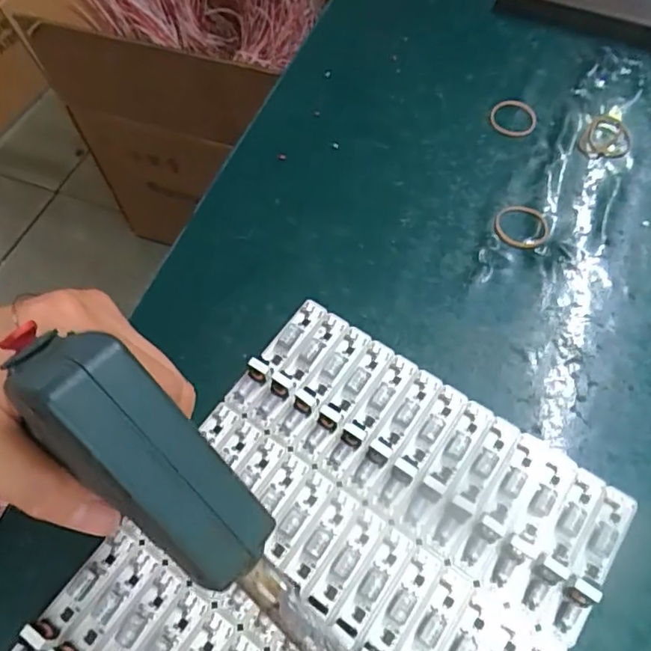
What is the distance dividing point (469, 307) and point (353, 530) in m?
0.14

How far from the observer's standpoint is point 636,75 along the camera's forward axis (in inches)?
15.52

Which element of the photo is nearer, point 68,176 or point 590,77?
point 590,77

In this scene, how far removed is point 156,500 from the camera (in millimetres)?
154

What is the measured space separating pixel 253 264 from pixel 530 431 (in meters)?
0.18

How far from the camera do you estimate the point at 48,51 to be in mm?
817

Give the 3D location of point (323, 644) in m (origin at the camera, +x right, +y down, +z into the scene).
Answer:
(-0.001, 0.105, 0.183)

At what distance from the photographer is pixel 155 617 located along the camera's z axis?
24.7 cm

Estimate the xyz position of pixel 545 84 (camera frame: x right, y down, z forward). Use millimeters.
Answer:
(155, -170, 393)

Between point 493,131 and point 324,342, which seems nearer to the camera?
point 324,342

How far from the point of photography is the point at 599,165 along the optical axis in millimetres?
356

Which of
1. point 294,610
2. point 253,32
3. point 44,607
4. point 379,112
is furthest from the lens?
point 253,32

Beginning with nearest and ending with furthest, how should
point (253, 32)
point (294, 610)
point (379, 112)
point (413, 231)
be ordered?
point (294, 610) → point (413, 231) → point (379, 112) → point (253, 32)

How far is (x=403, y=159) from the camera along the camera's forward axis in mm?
364

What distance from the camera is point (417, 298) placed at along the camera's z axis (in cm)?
31.7

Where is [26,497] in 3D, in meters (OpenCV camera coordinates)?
(-0.102, 0.059, 0.190)

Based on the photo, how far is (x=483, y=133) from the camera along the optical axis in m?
0.37

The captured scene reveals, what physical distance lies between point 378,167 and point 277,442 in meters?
0.19

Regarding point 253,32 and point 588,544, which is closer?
point 588,544

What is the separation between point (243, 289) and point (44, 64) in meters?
0.77

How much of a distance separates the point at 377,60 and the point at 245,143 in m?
0.12

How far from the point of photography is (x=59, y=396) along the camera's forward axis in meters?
0.14

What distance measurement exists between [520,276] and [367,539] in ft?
0.56
